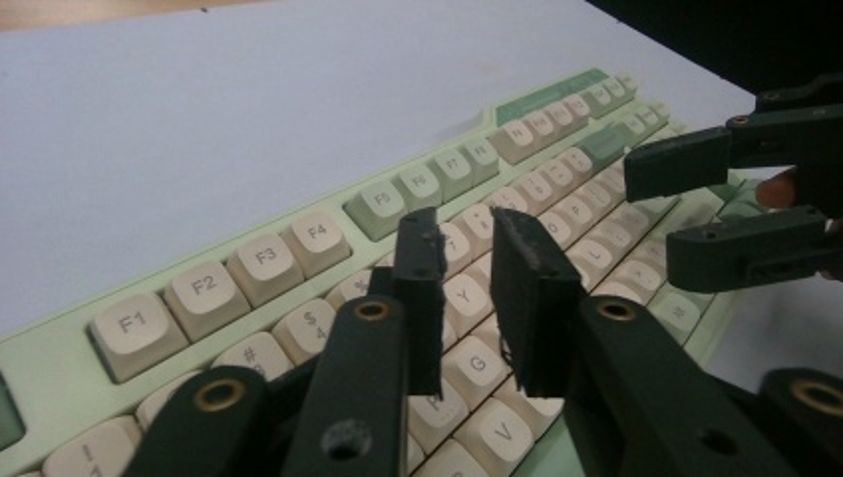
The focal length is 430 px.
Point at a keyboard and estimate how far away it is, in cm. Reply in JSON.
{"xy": [235, 307], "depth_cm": 12.4}
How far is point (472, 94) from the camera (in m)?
0.30
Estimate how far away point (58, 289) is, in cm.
15.0
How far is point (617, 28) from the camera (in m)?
0.45
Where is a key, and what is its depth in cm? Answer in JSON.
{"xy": [138, 336], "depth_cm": 10.9}
